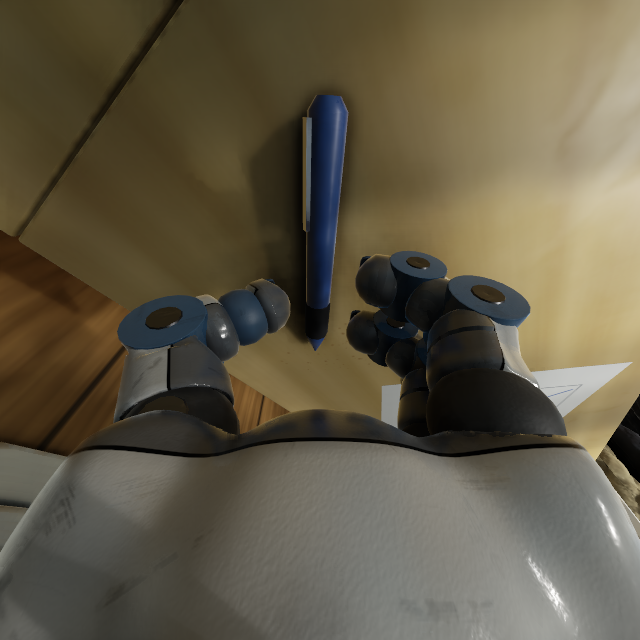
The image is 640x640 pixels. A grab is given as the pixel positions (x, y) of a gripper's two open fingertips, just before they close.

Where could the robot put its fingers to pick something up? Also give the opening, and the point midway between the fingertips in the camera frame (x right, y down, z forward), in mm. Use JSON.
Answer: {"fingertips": [[286, 264], [351, 267]], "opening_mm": 37, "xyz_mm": [0, -31, 128]}

